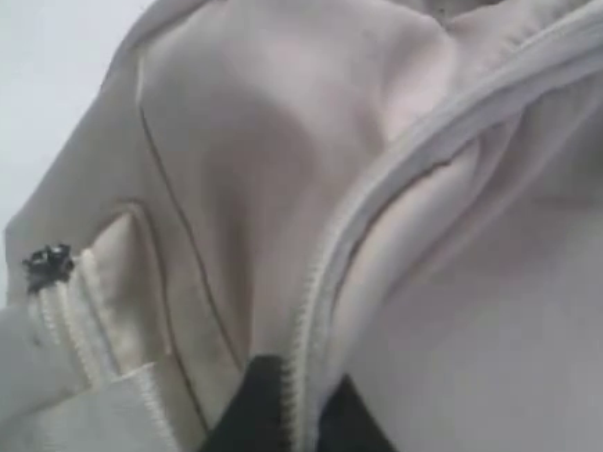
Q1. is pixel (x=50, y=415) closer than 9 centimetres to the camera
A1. Nope

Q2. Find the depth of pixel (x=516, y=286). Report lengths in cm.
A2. In this image, the depth of pixel (x=516, y=286) is roughly 18.1 centimetres.

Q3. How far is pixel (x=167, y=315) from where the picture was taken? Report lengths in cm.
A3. The depth of pixel (x=167, y=315) is 14.5 centimetres.

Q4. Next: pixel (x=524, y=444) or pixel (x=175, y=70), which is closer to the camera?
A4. Weighing pixel (x=524, y=444) against pixel (x=175, y=70) for camera distance, the nearer is pixel (x=175, y=70).

